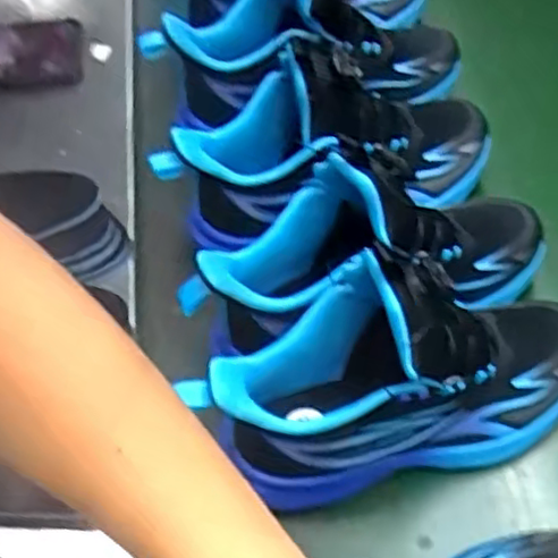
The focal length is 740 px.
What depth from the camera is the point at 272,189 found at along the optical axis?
0.53 meters

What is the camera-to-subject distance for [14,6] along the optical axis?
79.4cm

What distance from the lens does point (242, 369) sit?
0.41m

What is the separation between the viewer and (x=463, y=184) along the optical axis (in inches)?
23.40

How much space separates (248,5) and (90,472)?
0.49 m

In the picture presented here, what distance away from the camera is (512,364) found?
446 mm

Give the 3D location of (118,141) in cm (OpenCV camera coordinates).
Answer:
(-12.9, -11.1, 66.3)

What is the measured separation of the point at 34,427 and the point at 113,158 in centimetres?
43.5

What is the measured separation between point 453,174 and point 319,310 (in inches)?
8.47

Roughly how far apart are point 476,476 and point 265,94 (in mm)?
306

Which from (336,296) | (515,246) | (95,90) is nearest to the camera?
(336,296)

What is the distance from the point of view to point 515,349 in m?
0.45

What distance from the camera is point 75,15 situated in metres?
0.77

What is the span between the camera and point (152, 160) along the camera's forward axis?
20.41 inches

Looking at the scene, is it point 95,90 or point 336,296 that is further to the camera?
point 95,90

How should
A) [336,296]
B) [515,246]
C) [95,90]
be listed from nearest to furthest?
[336,296]
[515,246]
[95,90]

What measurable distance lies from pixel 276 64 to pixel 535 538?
369 millimetres

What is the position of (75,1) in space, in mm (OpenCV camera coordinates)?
(-186, -257, 780)

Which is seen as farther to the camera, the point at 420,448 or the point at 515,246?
the point at 515,246

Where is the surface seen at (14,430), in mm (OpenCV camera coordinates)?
(-87, 52, 257)

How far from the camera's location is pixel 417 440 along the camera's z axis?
42.4cm

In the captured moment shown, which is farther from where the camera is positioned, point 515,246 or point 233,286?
point 515,246

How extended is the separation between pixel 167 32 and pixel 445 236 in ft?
0.86
